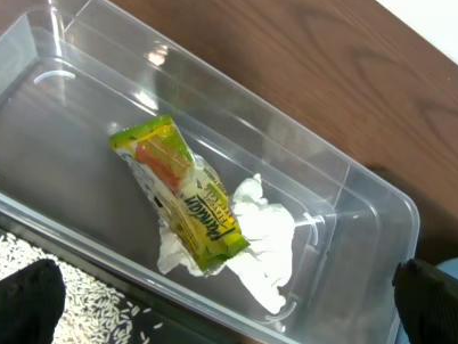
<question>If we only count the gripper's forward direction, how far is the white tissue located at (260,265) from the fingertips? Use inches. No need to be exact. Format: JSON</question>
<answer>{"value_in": 6}</answer>
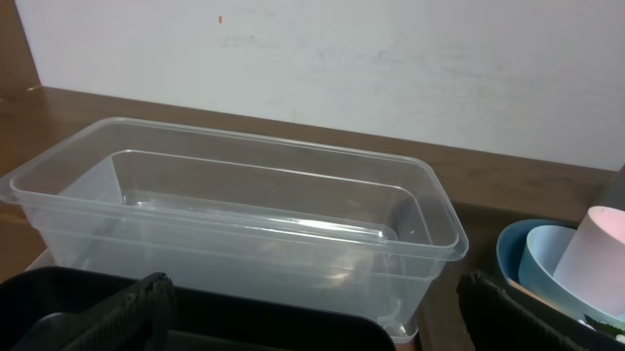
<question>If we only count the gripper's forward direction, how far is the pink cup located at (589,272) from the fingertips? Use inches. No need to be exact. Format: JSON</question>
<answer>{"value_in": 6}</answer>
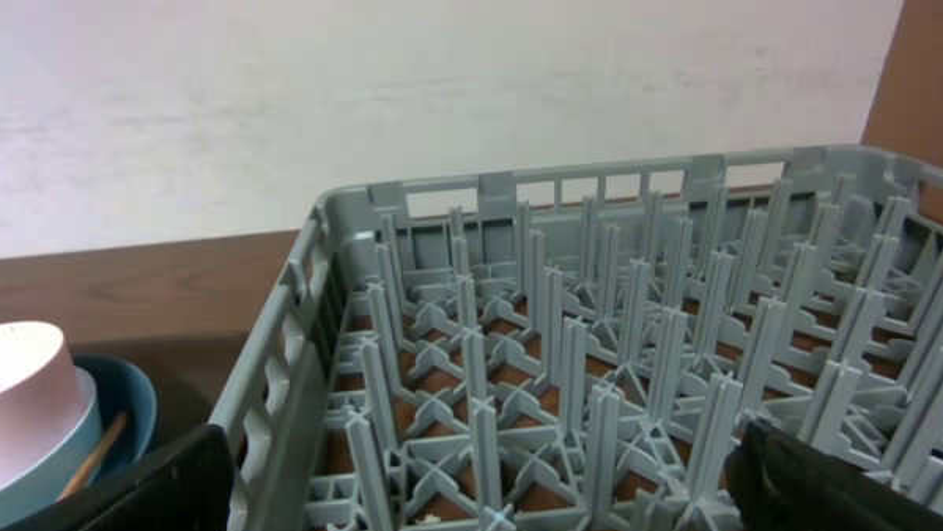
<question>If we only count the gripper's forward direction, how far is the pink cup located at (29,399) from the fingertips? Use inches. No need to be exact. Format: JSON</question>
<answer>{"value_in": 5}</answer>
